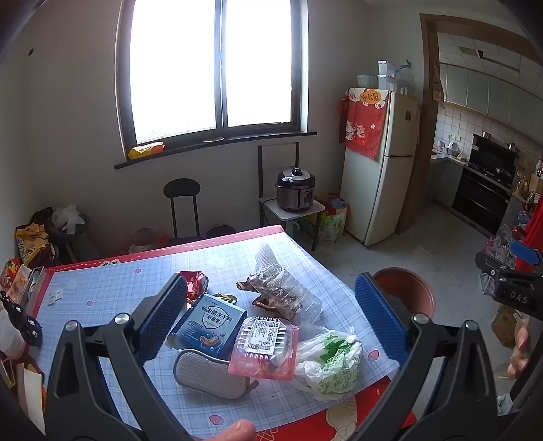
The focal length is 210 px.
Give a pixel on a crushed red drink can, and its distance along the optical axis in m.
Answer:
[194, 284], 0.515 m

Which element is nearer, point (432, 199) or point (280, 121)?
point (280, 121)

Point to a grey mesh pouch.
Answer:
[207,377]

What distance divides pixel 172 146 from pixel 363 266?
1743mm

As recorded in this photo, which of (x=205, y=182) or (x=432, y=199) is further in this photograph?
(x=432, y=199)

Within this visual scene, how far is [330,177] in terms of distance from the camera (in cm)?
198.6

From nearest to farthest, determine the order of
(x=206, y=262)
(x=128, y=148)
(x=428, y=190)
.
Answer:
(x=206, y=262) < (x=128, y=148) < (x=428, y=190)

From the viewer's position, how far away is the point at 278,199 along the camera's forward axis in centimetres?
152.3

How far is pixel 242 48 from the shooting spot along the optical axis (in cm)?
119.0

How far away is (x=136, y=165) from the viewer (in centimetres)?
113.1

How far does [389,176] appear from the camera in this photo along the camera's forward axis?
1440 millimetres

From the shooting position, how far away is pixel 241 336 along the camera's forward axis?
349 mm

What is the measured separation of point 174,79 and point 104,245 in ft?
4.370

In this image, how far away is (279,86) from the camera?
150.8cm

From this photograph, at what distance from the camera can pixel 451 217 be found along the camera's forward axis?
7.355 feet

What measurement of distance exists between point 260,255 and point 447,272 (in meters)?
1.930

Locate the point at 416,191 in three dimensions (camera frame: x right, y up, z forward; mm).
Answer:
(1475, 265, 1754)

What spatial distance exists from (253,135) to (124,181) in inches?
39.45

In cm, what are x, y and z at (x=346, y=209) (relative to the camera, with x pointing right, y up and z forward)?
(68.8, 7.4, 185.3)
